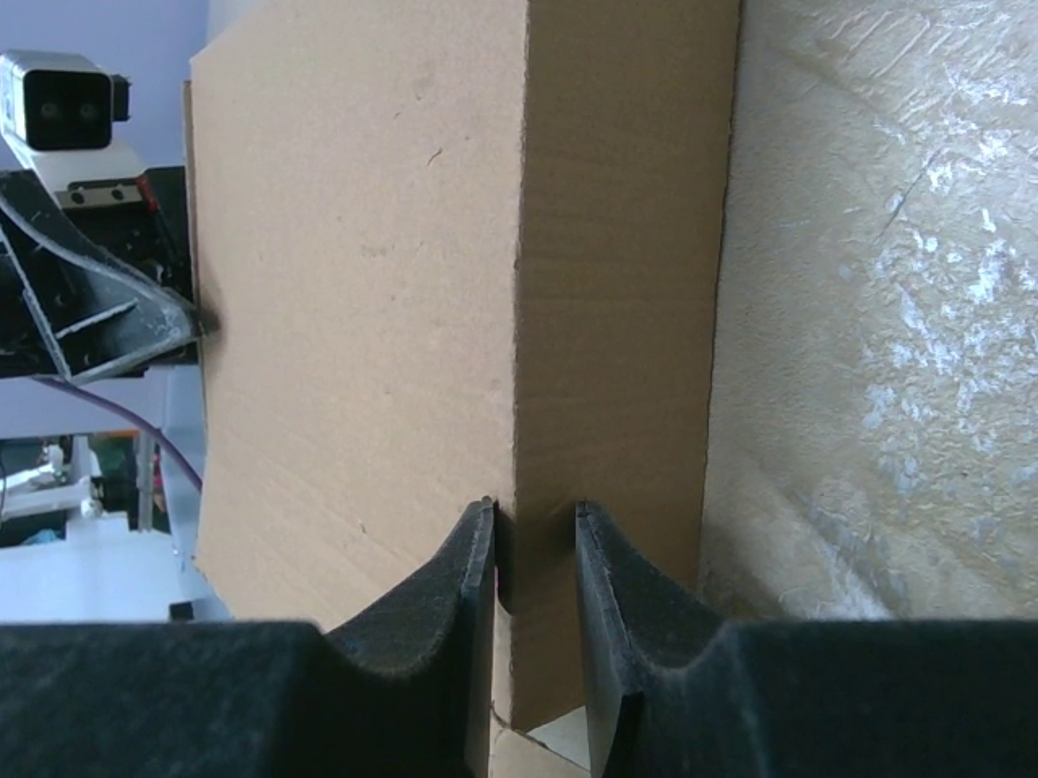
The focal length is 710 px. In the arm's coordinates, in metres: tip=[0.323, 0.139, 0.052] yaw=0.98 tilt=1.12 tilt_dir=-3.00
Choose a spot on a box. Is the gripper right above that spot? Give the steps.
Box: at (461, 149)
Where the gripper would land: (544, 523)
Gap right in the image ≈ -0.014 m
Gap up in the image ≈ 0.078 m
Image right, in the arm's axes = (cos(yaw), sin(yaw)) = (cos(0.98), sin(0.98)) = (0.557, 0.830)
Image up, in the arm's axes = (-sin(yaw), cos(yaw)) = (-0.830, 0.557)
Move = gap right × image right + gap up × image up = -0.014 × (0.557, 0.830) + 0.078 × (-0.830, 0.557) = (-0.073, 0.032) m
Target = tip + move = (0.323, 0.139) + (-0.073, 0.032) = (0.250, 0.171) m
Length of the move = √((-0.073)² + 0.032²) = 0.080 m
Lined up (within 0.02 m)? 0.080 ≥ 0.02, so no
